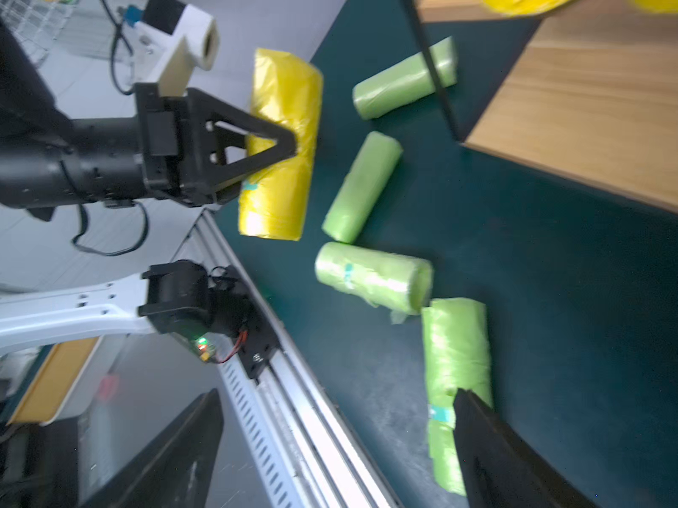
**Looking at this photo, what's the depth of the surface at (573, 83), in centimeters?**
around 29.8 centimeters

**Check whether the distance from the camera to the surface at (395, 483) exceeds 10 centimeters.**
yes

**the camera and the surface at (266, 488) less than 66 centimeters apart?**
yes

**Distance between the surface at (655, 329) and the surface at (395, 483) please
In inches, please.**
around 9.7 inches

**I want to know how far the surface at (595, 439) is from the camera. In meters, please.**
around 0.221 meters

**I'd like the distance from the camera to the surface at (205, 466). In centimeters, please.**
around 8.6 centimeters

